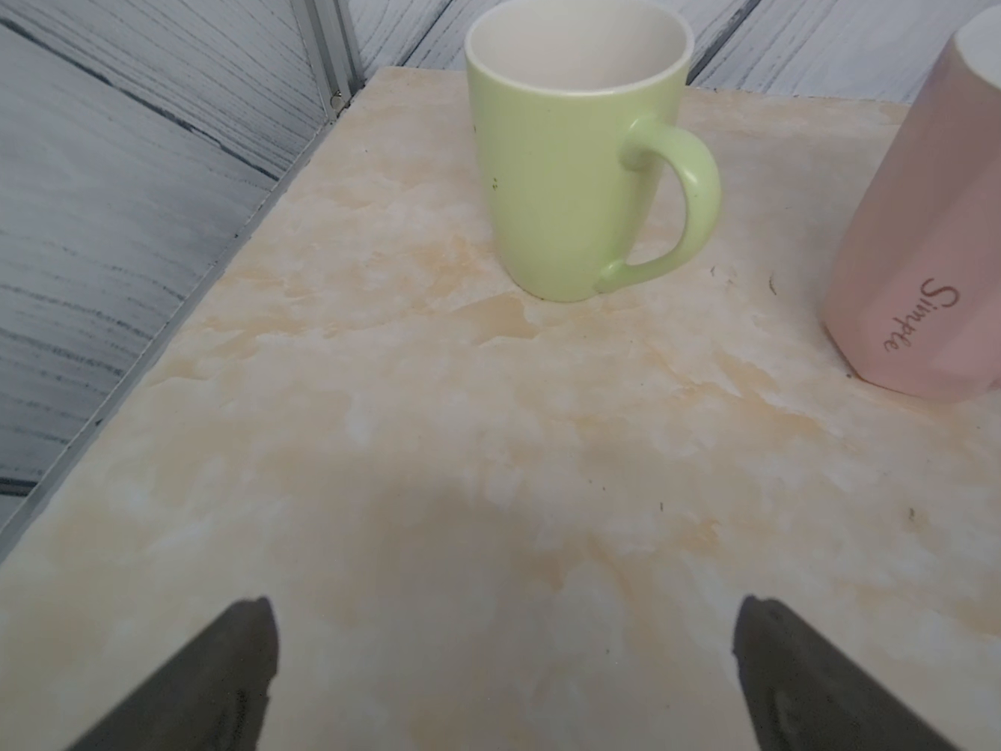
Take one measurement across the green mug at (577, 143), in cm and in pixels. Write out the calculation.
Real span ≈ 7.1 cm
Edges: (478, 161), (676, 126)
Span in the image = √((676 − 478)² + (161 − 126)²) = 201 px
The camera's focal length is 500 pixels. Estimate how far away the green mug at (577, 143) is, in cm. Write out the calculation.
Distance from the camera = focal length × real span ÷ span in the image = 500 × 7.1 ÷ 201 = 17.7 cm
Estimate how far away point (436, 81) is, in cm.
38.1
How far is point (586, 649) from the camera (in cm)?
15.2
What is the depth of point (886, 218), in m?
0.17
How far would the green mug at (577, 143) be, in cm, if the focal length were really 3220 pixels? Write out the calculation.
Distance from the camera = focal length × real span ÷ span in the image = 3220 × 7.1 ÷ 201 = 113.7 cm
